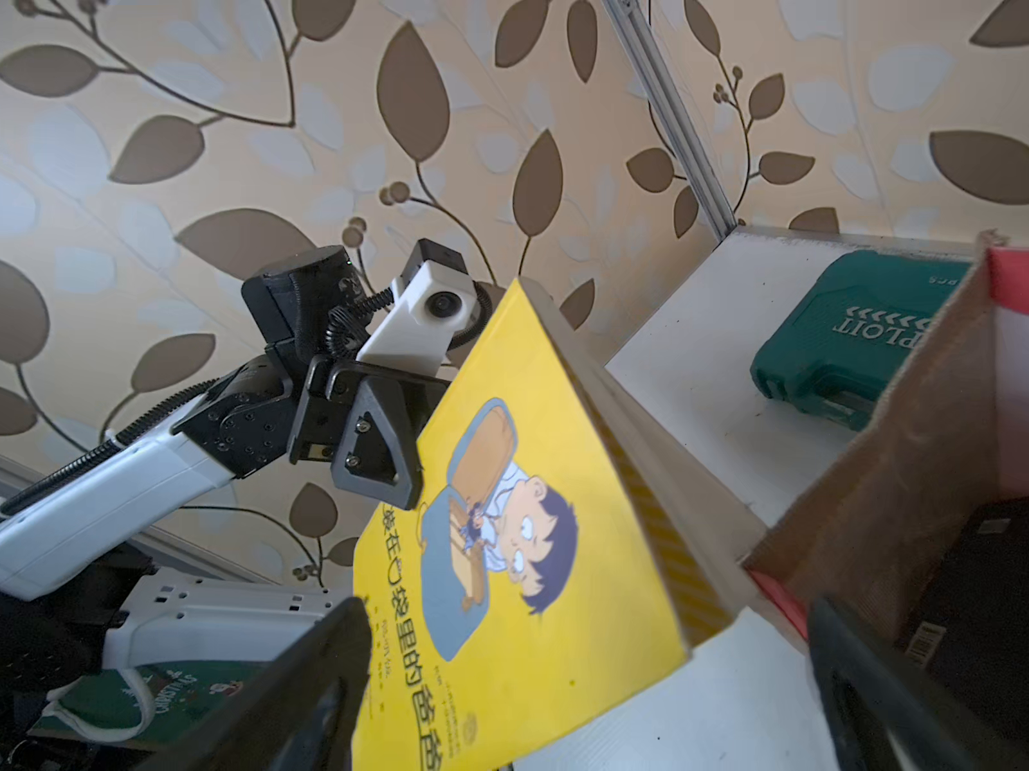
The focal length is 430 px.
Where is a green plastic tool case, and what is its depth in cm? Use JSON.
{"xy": [828, 362], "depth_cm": 43.3}
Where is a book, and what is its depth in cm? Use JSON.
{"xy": [545, 587], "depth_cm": 14.6}
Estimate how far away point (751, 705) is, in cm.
34.6
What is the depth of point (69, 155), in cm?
48.9
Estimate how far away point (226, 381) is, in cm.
33.3
